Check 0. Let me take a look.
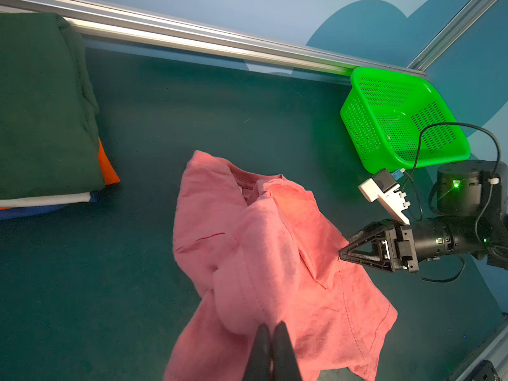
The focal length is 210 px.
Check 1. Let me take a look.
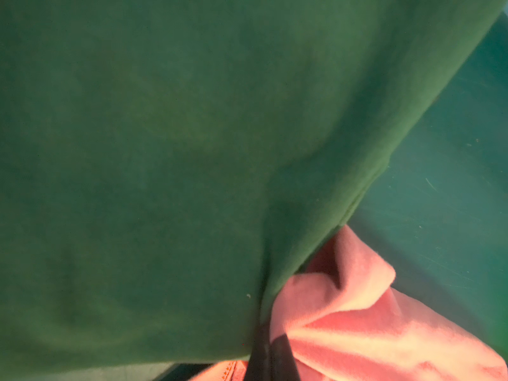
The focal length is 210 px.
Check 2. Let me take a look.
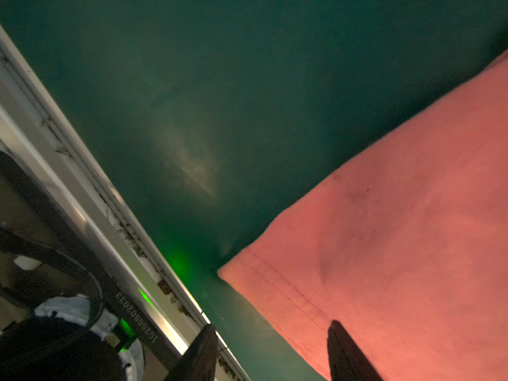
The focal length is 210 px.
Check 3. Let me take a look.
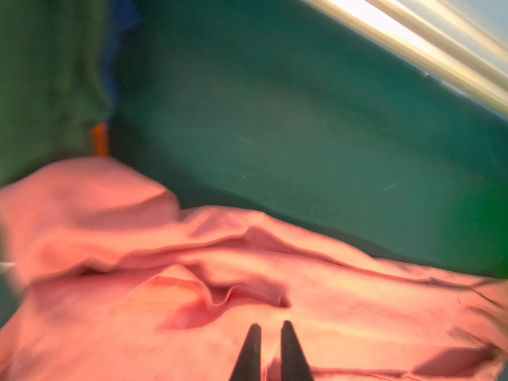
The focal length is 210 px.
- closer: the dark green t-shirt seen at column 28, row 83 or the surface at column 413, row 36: The dark green t-shirt seen at column 28, row 83.
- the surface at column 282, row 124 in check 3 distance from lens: 219 mm.
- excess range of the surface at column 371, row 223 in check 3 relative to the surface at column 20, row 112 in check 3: 123 mm.
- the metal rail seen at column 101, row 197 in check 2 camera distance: 114 mm.
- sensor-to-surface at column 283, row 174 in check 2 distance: 101 mm.
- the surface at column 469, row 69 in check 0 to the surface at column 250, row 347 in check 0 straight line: 845 mm.
